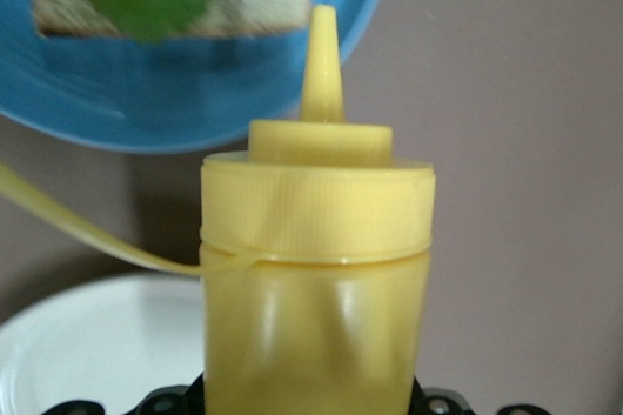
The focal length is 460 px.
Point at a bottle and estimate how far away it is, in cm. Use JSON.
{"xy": [313, 326], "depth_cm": 9.5}
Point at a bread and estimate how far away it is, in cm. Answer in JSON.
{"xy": [270, 4], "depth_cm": 19.7}
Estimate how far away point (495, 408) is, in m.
0.42
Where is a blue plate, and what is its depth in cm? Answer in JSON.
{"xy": [172, 96], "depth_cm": 20.7}
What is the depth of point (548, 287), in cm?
36.7
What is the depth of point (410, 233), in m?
0.10
